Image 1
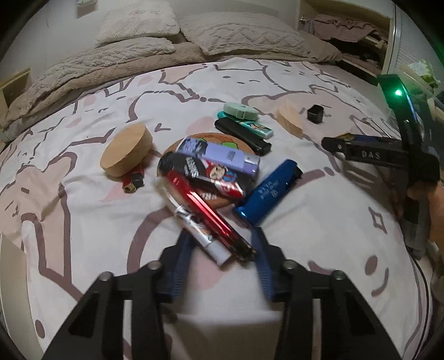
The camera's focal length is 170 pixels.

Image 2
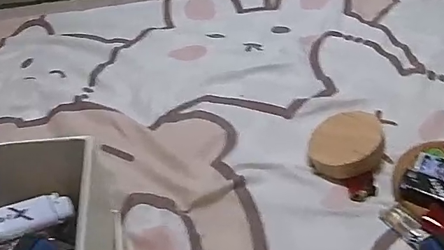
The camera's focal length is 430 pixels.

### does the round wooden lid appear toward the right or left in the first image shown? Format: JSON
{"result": "left"}

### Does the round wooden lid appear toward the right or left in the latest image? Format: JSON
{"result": "right"}

